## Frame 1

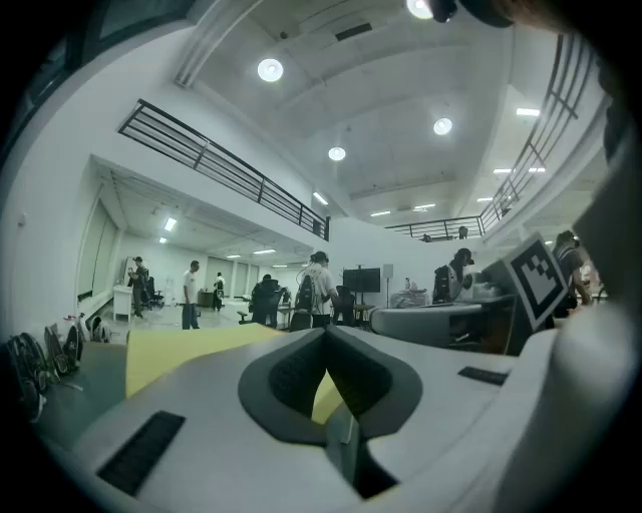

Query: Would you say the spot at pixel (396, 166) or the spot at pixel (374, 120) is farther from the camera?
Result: The spot at pixel (396, 166)
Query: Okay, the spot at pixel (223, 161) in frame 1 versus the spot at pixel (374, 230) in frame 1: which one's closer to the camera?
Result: The spot at pixel (223, 161) in frame 1
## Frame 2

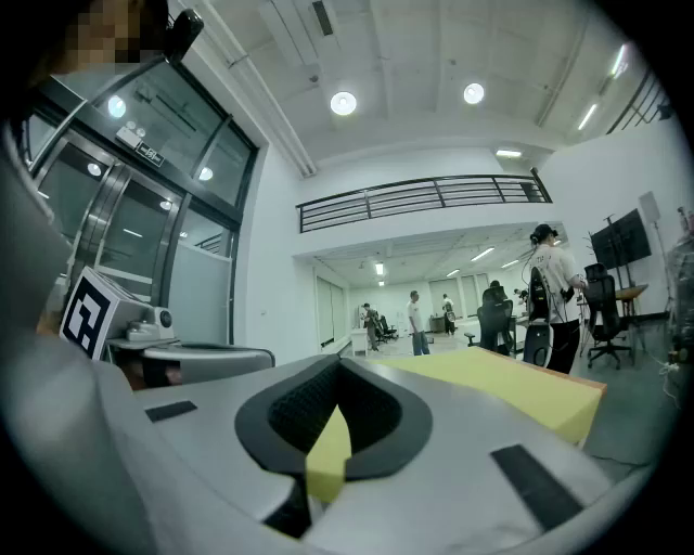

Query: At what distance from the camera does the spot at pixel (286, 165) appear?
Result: 3.15 m
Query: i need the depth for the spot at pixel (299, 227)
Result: 3.40 m
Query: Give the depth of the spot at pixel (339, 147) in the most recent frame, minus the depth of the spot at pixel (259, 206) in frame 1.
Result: 0.46 m
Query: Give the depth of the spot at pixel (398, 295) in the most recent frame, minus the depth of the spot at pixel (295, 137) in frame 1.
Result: 2.55 m
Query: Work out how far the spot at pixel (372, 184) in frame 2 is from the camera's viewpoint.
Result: 3.24 m
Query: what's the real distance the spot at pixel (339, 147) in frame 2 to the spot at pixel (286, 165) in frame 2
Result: 1.36 m
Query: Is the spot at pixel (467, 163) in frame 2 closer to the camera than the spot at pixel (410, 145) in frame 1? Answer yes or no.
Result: Yes
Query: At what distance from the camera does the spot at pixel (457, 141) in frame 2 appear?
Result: 2.88 m
